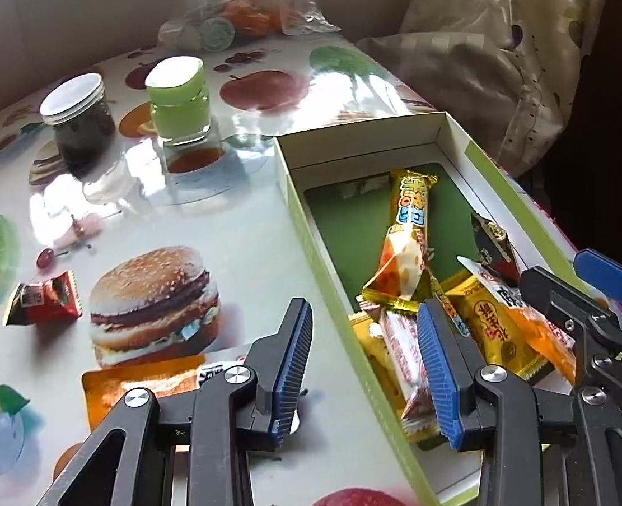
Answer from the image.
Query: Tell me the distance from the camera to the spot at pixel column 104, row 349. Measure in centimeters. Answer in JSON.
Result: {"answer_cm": 18.2}
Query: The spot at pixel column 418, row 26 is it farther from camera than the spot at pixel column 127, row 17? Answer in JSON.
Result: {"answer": true}
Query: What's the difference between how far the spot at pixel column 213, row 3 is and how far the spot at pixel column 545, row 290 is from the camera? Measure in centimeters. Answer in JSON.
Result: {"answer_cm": 20.9}
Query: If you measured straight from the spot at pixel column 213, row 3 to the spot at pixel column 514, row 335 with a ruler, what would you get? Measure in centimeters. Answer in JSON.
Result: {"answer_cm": 46.4}
